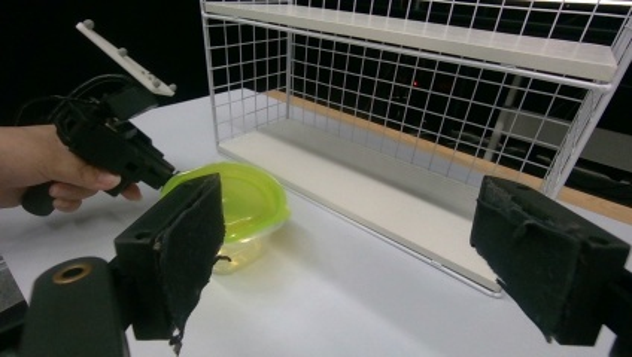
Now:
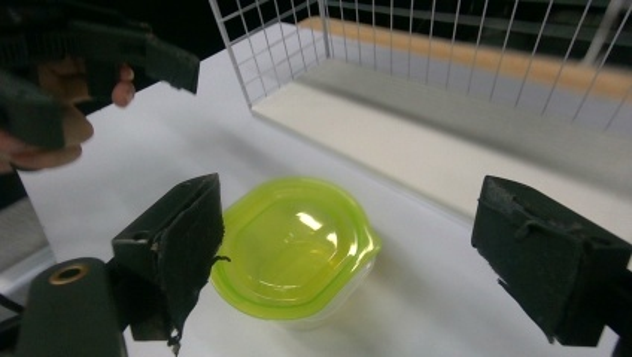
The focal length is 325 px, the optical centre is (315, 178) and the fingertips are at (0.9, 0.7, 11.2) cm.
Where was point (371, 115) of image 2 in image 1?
[322, 162]
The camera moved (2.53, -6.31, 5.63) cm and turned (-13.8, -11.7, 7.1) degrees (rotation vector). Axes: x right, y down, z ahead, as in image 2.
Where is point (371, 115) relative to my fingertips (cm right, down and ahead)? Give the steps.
Same point in image 1: (322, 162)
Lens distortion: small
Without the rotation = (322, 162) rotated by (13.8, 11.7, -7.1) degrees = (384, 74)
Parallax in y = 74 - 115 = -41 px
Pixels from centre = 74 - 178 = -104 px
Depth = (focal length * move down - pixels from centre * move ahead) / parallax = (325 * (-6.31) - (-104) * 5.63) / (-41) = (-2050.75 - (-585.52)) / (-41) = -1465.23 / (-41) = 35.7 cm
Right of the camera = (x - centre x) * depth / focal length = (371 - 315) * 35.7 / 325 = 6.2 cm
Down from the camera = (y - centre y) * depth / focal length = (115 - 178) * 35.7 / 325 = -6.9 cm
From the fingertips = (right, down, depth) - fingertips = (6.2, -6.9, 35.7) - (0.9, 0.7, 11.2) = (5.3, -7.6, 24.5) cm
Between the fingers? no
